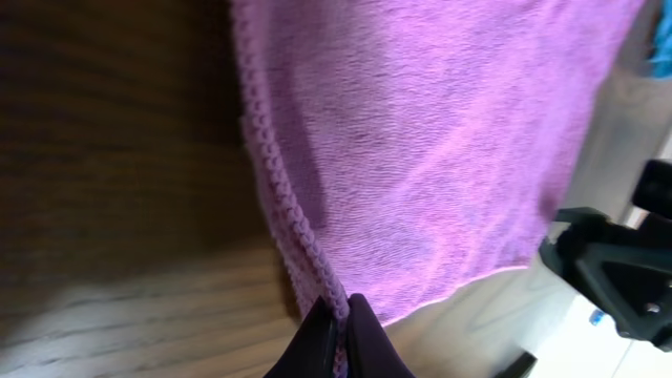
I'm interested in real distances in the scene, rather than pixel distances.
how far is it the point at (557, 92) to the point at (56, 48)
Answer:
24.6 centimeters
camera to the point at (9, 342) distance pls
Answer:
6.9 centimeters
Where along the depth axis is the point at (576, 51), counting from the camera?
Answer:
21.1 centimeters
